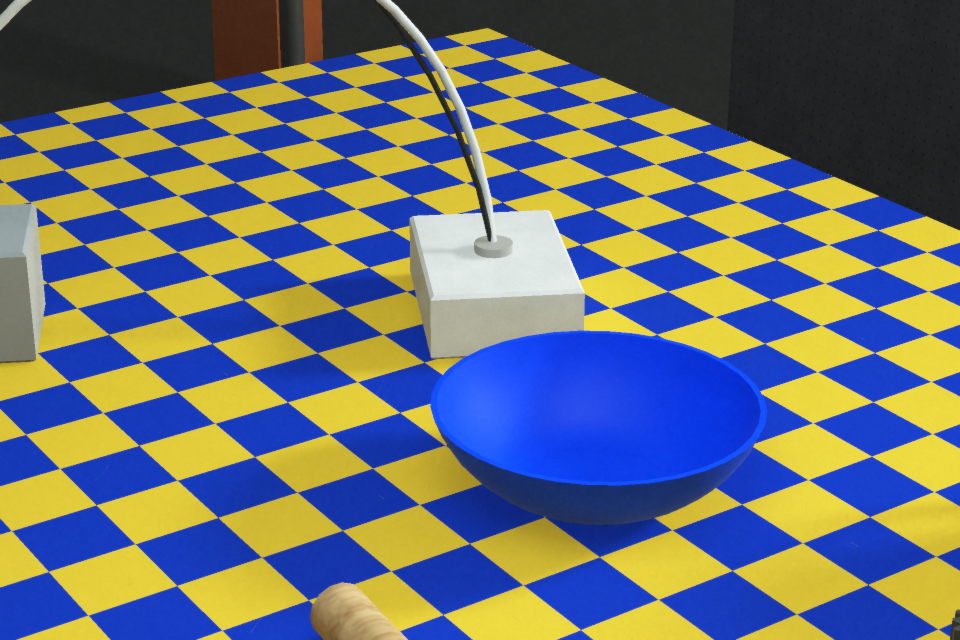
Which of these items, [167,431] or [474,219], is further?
[474,219]

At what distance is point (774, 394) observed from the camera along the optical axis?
1.04m

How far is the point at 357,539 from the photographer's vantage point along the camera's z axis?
2.995ft

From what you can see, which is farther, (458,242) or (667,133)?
(667,133)

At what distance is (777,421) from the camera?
101.8 centimetres

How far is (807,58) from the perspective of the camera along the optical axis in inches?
114.52

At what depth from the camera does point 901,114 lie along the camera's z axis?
9.112ft

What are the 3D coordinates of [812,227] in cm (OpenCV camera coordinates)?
(20.6, -5.7, 125.2)

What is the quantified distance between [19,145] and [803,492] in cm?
66.4

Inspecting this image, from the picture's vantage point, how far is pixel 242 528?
92.1 cm

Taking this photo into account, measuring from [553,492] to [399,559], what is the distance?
0.253 ft

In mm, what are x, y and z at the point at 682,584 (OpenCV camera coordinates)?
(88, 115, 880)

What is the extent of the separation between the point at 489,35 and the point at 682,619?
843mm

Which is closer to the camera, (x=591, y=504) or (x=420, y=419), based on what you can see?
(x=591, y=504)

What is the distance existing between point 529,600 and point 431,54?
1.181 feet

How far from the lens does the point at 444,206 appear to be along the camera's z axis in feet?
4.20

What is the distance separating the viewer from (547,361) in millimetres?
1005
